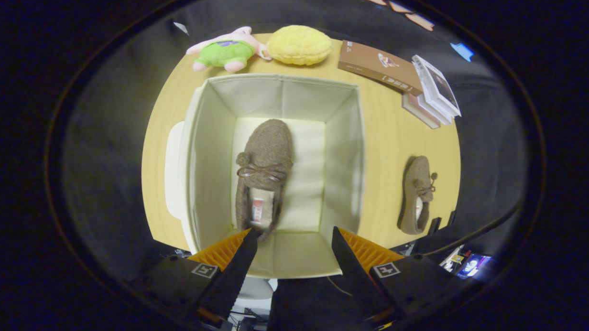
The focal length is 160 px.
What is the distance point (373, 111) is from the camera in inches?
13.89

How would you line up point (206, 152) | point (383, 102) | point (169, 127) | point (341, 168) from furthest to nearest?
point (383, 102) → point (169, 127) → point (341, 168) → point (206, 152)

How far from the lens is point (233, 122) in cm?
28.4

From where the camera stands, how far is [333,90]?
178 mm

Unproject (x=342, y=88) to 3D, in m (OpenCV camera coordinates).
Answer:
(0.059, -0.114, 0.170)

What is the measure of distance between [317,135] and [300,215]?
191 mm

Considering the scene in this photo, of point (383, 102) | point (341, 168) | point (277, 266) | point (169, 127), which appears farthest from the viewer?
point (383, 102)

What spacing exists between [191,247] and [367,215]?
1.211ft

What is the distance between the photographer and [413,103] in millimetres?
333

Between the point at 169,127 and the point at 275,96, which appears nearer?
the point at 275,96

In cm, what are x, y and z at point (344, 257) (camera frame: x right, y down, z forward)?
(3.8, 7.9, 9.5)

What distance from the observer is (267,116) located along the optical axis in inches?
11.78

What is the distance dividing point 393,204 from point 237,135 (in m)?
0.422

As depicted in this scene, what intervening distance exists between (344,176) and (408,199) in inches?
10.08

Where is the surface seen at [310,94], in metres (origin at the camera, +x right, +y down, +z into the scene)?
(0.022, -0.115, 0.199)

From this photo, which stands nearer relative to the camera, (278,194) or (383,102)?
(278,194)

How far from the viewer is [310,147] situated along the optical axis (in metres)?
0.316

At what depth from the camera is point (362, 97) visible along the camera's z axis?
1.158 ft

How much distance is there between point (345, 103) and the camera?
0.685 ft

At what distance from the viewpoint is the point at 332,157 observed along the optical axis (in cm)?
26.7

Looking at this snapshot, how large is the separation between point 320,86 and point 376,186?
0.291 meters

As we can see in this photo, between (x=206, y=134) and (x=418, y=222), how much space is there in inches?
19.96

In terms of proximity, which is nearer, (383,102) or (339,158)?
(339,158)
